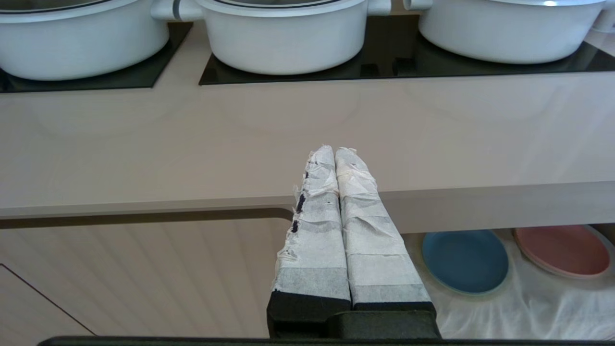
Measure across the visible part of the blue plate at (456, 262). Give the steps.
True size ≈ 18.6 cm
Edge pixels: (426, 264), (508, 260)
Size in the image = √((508 − 426)² + (264 − 260)²) = 82 px
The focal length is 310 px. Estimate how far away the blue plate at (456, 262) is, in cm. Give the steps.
Depth = focal length × true size ÷ size in the image = 310 × 18.6 ÷ 82 = 70.3 cm
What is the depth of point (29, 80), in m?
0.574
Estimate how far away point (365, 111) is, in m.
0.484
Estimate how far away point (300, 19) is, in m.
0.488
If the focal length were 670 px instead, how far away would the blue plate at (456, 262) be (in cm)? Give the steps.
Depth = focal length × true size ÷ size in the image = 670 × 18.6 ÷ 82 = 152.0 cm
